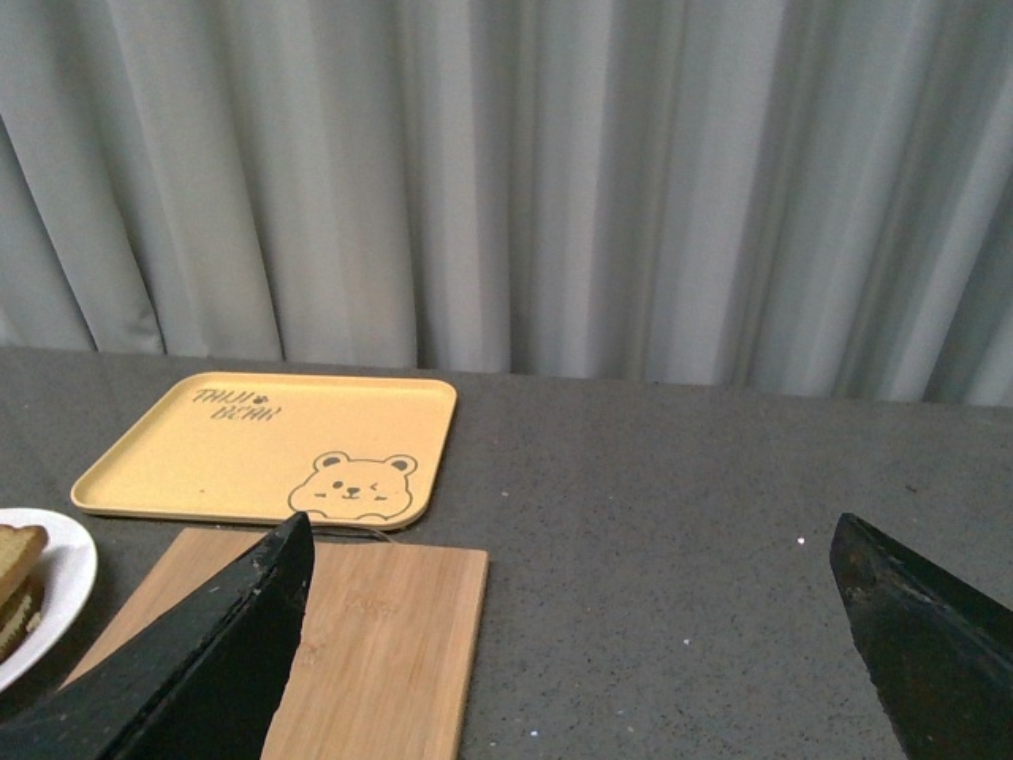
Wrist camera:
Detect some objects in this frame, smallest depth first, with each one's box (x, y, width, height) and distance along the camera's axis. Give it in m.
1. wooden cutting board: [68, 529, 420, 231]; 0.375 m
2. sandwich: [0, 526, 49, 137]; 0.419 m
3. white plate: [0, 508, 97, 184]; 0.440 m
4. yellow bear tray: [71, 372, 385, 158]; 0.610 m
5. gray curtain: [0, 0, 1013, 404]; 0.644 m

